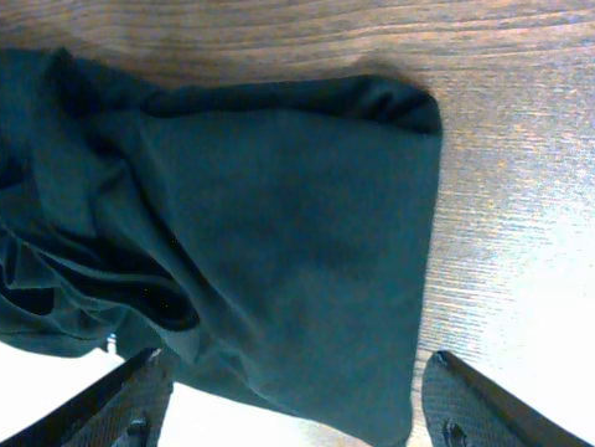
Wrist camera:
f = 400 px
How far is the spot at pixel (489, 371) from me, looking through this camera? Roughly is fine.
Answer: 0.20 m.
0.41 m: is the spot at pixel (480, 270) farther than that from the camera?
Answer: No.
Judge whether the spot at pixel (500, 353) lies more than 0.08 m away from the camera.
Answer: Yes.
Which is at a greater distance from the camera, the spot at pixel (479, 313) or the spot at pixel (586, 256)?
Answer: The spot at pixel (479, 313).
What's the camera depth reading for the spot at pixel (383, 407)? Roughly is fine.
Answer: 0.21 m.
Is the spot at pixel (61, 221) out past 0.098 m from the camera?
Answer: Yes.
How far is the spot at pixel (479, 313) to the spot at pixel (500, 353)? Roughly is fine.
Answer: 0.02 m.
How distant is the spot at pixel (61, 221) from the spot at pixel (383, 407)? Roughly is fine.
Answer: 0.19 m.
